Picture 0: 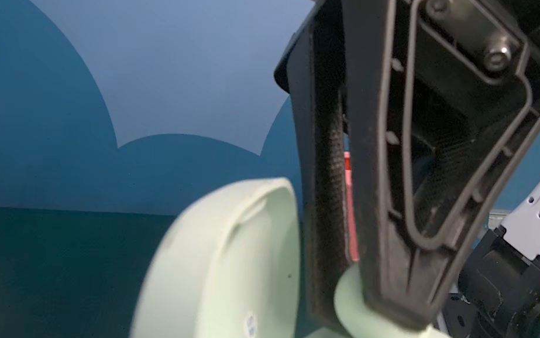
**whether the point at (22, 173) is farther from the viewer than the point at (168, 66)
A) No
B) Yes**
B

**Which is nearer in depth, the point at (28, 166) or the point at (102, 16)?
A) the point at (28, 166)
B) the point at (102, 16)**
B

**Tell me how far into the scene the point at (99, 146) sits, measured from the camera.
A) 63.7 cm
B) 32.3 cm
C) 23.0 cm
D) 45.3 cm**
A

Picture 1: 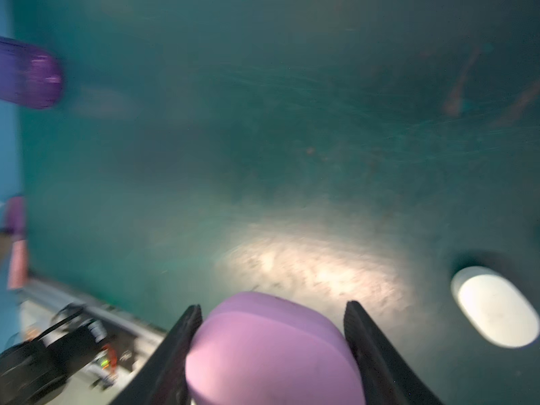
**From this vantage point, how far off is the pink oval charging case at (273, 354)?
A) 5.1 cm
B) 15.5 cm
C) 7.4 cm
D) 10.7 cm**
C

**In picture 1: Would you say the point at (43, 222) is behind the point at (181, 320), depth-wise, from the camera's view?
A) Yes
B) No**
A

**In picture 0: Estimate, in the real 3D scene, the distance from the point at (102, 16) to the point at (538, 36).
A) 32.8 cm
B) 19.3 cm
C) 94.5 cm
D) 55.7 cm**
D

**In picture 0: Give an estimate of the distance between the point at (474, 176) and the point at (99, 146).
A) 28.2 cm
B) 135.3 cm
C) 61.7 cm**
C

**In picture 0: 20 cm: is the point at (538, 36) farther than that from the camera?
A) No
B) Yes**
A

